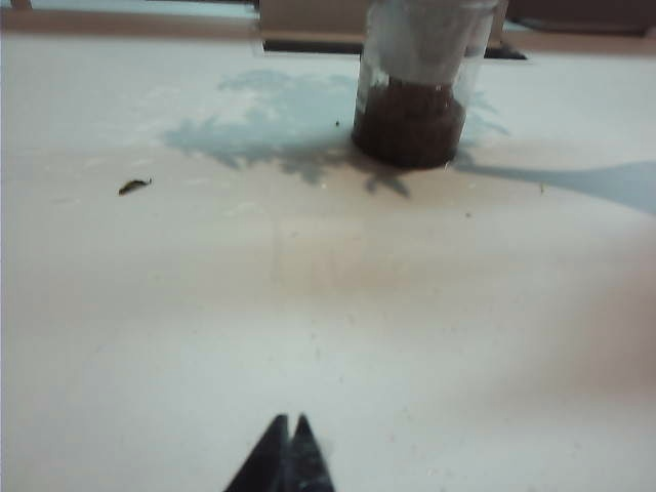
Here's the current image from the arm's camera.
> Range to the crumb at (133, 186), in cm?
35.4
> From the wrist camera, does the crumb at (133, 186) show up left or right of the gripper?
left
